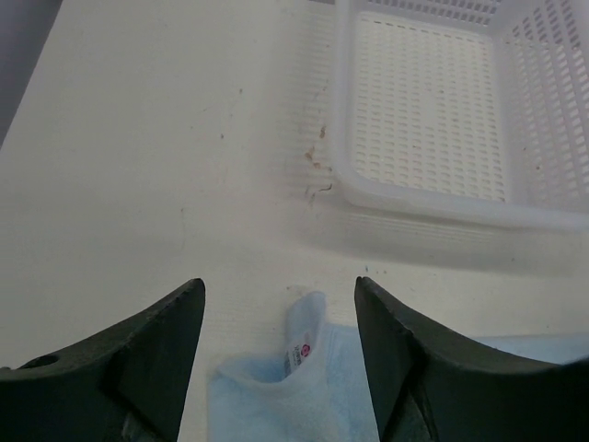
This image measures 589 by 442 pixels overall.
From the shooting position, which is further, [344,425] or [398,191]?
[344,425]

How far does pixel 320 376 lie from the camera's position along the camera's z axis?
253mm

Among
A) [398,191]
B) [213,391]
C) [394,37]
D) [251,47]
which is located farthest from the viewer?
[394,37]

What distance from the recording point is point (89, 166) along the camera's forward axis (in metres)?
0.340

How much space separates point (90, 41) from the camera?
0.389 metres

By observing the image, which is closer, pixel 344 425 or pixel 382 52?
pixel 344 425

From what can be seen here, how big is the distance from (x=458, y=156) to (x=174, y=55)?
1.106 feet

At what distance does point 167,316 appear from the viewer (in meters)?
0.104

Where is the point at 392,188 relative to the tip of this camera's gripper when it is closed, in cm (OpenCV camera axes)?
(7.4, -5.0, 10.8)

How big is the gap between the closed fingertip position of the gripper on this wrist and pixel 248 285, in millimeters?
180

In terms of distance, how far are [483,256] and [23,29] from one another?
54.7cm

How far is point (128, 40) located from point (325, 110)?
0.766 ft

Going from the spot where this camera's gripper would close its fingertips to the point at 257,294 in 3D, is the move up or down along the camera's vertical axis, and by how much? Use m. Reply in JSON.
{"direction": "down", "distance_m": 0.038}

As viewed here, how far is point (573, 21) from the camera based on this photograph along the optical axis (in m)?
0.369

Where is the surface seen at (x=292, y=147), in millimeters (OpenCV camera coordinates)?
(-9, -80, 377)

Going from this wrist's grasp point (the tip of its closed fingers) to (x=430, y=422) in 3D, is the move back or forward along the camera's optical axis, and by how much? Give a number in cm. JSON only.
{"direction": "back", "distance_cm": 7.7}

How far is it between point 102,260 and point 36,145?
137 millimetres

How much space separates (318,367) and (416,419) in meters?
0.186

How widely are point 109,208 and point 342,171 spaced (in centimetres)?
22.0

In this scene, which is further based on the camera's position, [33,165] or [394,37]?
[394,37]

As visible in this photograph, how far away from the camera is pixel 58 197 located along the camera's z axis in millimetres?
326

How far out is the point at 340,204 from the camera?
36.2 centimetres

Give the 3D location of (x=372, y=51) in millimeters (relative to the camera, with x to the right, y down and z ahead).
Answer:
(88, -211, 435)

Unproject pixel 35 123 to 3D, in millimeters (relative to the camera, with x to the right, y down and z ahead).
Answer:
(-260, -98, 348)

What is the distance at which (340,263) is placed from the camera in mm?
340

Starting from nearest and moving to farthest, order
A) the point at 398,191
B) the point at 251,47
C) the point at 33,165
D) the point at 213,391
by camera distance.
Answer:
the point at 398,191 < the point at 213,391 < the point at 33,165 < the point at 251,47

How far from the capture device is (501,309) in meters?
0.346
